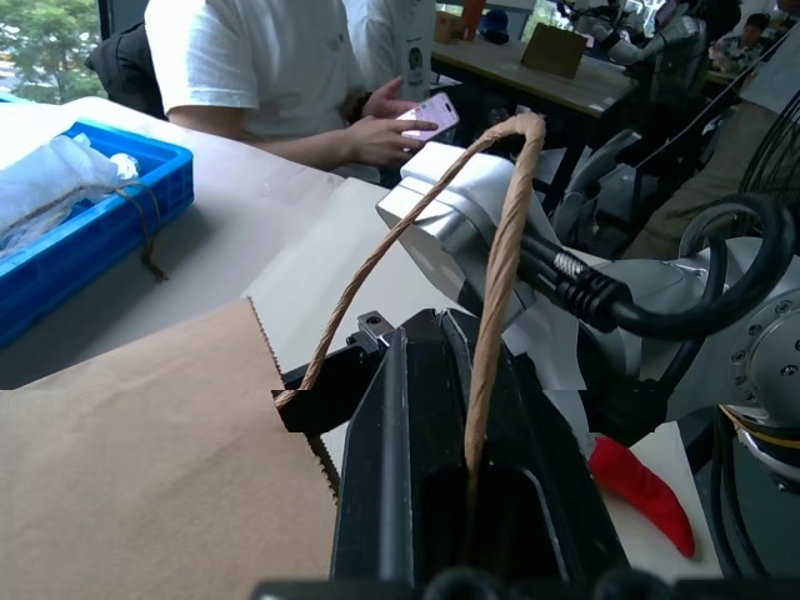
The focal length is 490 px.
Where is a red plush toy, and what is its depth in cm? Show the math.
Position in the image: (618, 471)
Endpoints: (636, 508), (660, 479)
Apparent span = sqrt((660 - 636)**2 + (508 - 479)**2) = 38 px
Actual span ~ 2.5 cm
Distance = focal length * actual span / apparent span = 490 * 2.5 / 38 = 32.2 cm
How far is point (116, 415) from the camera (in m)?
0.16
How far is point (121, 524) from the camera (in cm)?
13.1
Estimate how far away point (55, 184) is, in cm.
35.9
